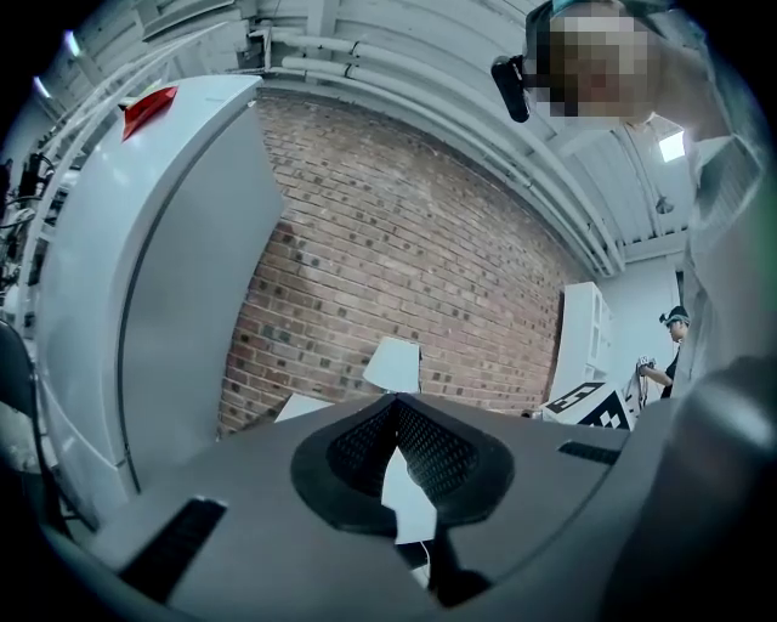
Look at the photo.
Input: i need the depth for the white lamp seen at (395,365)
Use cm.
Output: approx. 60.5 cm
